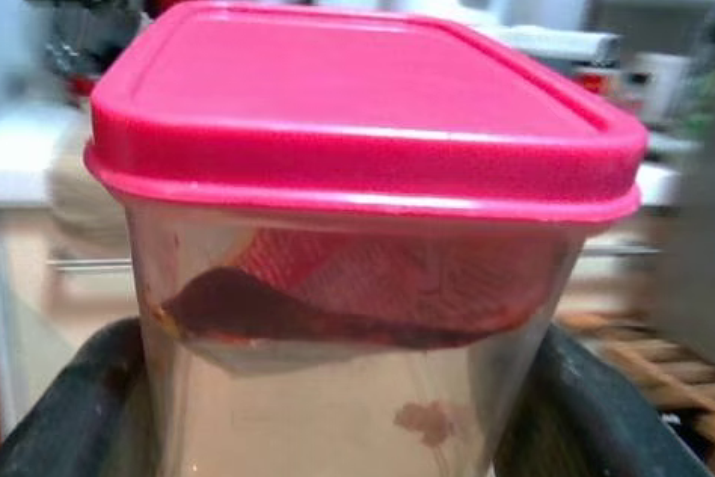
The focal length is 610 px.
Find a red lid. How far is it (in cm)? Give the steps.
Location: (237, 104)
Endpoints: (92, 95), (644, 132)
Apparent span = √((644 - 92)² + (132 - 95)²) = 553 px
Real span ≈ 5.5 cm
Distance from the camera = focal length · real span / apparent span = 610 · 5.5 / 553 = 6.1 cm
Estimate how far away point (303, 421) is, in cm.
8.5
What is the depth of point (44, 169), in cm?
50.5
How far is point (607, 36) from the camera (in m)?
0.886
